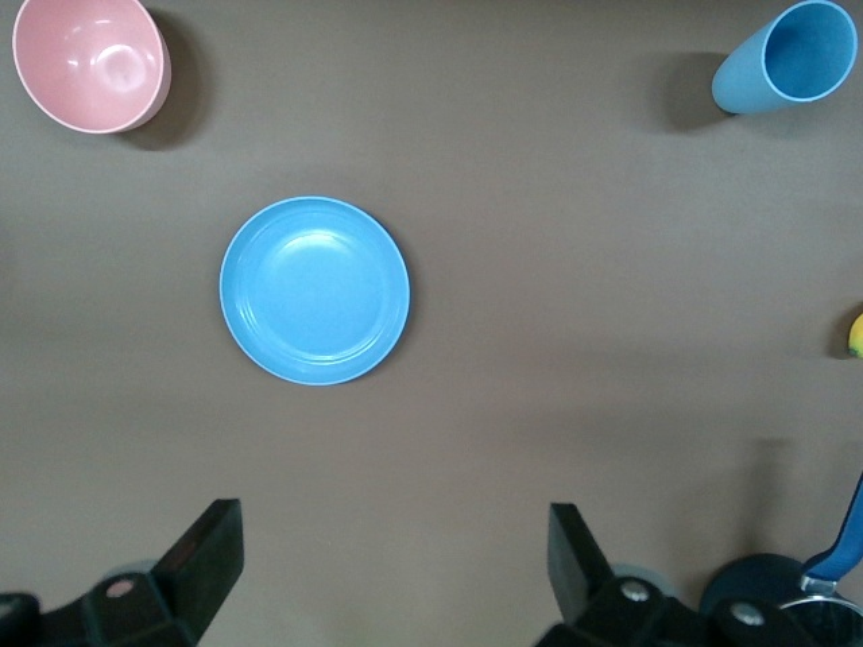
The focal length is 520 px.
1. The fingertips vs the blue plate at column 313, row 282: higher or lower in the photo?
lower
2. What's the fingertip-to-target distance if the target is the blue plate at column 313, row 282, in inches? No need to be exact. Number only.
17
